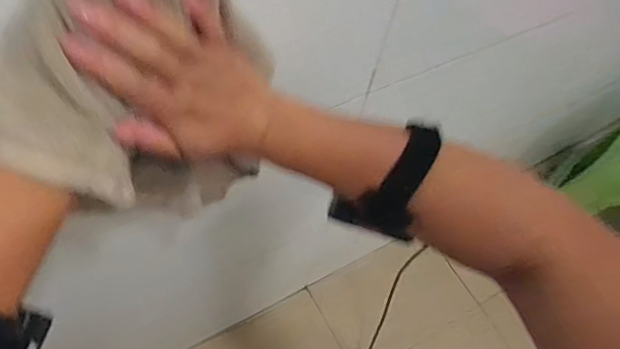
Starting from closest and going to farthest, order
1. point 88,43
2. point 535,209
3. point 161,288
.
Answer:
point 88,43, point 535,209, point 161,288

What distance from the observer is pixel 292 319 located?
938 mm

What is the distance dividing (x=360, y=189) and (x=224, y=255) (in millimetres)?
643

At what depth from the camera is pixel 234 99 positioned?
32.0 cm

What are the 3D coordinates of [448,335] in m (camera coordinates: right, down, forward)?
(0.245, 0.289, 0.907)

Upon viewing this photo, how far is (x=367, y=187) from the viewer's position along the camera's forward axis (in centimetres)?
33.5

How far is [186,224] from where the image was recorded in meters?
0.927

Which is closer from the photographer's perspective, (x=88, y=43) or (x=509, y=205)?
(x=88, y=43)

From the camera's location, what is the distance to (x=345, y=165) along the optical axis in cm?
33.6

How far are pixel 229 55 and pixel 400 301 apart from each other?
0.727 meters

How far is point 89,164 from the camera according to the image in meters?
0.286

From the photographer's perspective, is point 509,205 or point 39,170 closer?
point 39,170

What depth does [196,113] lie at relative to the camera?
304 millimetres

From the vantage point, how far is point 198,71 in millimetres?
296

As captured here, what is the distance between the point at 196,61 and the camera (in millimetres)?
293

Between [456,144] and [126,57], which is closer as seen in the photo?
[126,57]

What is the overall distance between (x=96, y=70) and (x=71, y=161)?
0.186 ft

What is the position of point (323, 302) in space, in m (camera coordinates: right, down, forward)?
(0.023, 0.243, 0.955)

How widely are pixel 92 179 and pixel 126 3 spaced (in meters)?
0.106

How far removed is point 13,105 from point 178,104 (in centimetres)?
8.8

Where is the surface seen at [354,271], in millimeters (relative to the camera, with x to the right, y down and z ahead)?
(82, 185, 960)

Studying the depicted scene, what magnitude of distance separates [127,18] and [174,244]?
72.3 centimetres

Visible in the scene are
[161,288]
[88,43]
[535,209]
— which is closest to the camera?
[88,43]
